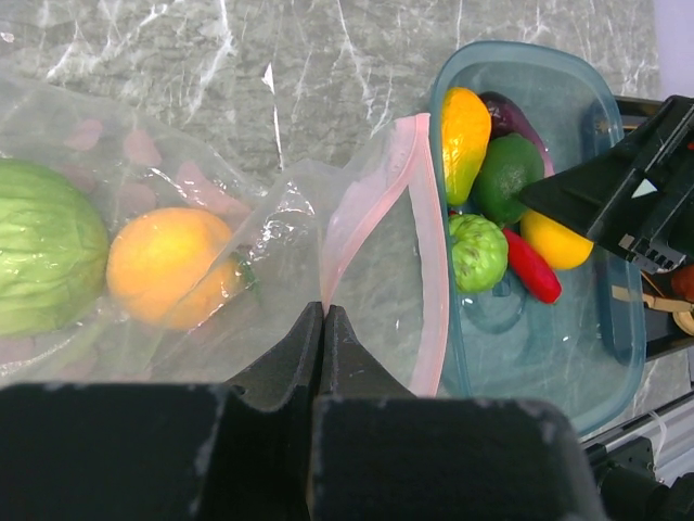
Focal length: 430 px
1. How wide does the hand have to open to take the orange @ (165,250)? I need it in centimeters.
6.6
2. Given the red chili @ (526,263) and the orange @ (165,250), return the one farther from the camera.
red chili
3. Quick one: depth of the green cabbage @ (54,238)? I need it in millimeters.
230
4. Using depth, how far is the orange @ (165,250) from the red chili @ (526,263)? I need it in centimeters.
33.6
